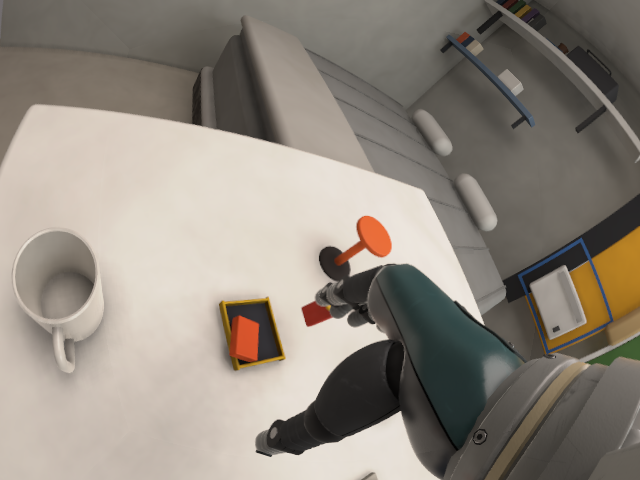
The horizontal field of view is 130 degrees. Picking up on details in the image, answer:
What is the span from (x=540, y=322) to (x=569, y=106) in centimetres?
190.5

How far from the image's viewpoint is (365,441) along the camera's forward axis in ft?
1.197

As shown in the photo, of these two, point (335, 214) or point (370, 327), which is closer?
point (370, 327)

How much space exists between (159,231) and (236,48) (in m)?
1.414

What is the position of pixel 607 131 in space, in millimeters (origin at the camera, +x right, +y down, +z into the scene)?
(2424, -915, 1355)

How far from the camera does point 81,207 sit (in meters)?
0.281

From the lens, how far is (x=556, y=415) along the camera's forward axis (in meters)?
0.035

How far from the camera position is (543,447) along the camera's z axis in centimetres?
3.2

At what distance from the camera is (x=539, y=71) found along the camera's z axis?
69.67 inches

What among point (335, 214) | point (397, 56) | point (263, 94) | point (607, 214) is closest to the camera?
point (335, 214)

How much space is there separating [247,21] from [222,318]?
4.961 ft

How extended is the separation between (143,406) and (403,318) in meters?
0.301

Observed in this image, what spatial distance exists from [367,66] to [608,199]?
8.139ft

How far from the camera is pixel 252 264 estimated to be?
417 millimetres

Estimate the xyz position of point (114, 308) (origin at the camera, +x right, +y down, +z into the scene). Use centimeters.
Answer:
(-24.0, 8.0, 26.2)

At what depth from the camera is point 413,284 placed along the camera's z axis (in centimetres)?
11.3

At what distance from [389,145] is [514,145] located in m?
1.601

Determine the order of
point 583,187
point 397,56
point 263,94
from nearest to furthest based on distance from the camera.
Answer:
point 263,94
point 583,187
point 397,56

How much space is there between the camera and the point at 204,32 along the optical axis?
157.6cm

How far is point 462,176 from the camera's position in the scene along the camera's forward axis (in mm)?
1794

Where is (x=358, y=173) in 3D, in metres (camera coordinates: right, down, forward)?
(0.108, -0.186, 0.771)

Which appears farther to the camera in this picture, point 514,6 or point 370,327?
point 514,6

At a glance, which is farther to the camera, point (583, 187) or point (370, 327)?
point (583, 187)
